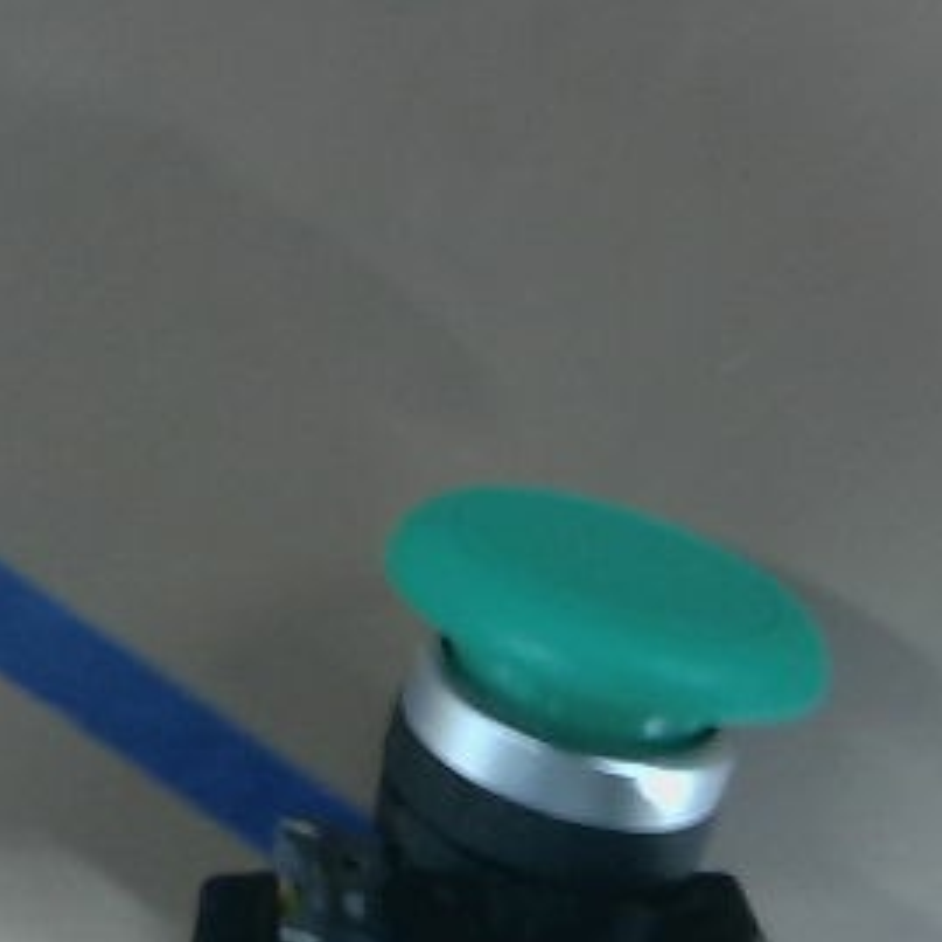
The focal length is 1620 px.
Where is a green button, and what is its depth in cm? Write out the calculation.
Location: (604, 632)
Edge pixels: (389, 576), (824, 685)
Span in the image = √((824 - 389)² + (685 - 576)²) = 448 px
Physical span ≈ 4.2 cm
Depth = focal length × physical span / span in the image = 1620 × 4.2 / 448 = 15.2 cm
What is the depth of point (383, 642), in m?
0.179
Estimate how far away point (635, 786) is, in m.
0.141
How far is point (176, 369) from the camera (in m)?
0.171
